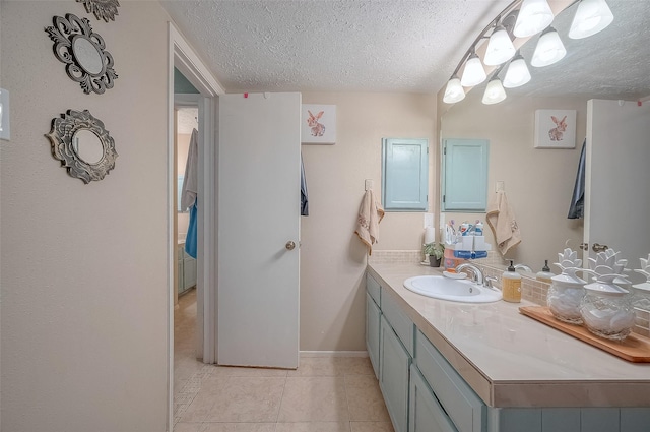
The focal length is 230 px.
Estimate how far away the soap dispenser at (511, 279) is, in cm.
108.9
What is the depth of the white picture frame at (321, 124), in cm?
193.8
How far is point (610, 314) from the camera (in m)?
0.696
